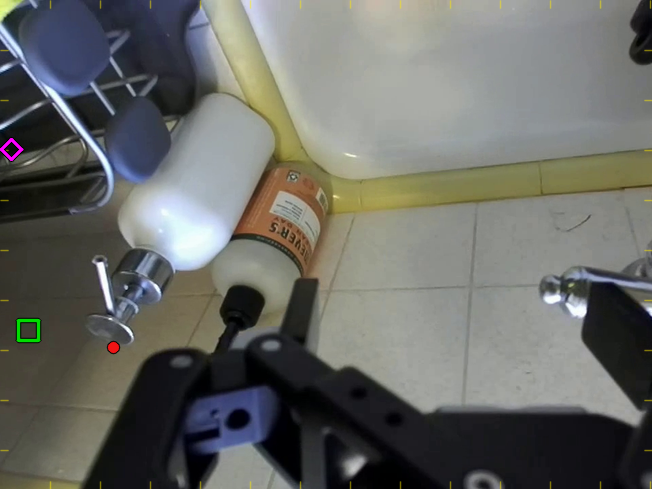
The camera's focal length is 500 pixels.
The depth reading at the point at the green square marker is 48.2 cm.
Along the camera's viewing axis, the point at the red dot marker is 42.8 cm out.
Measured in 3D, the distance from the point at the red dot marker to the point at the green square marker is 11.3 cm.
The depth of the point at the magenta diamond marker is 43.4 cm.
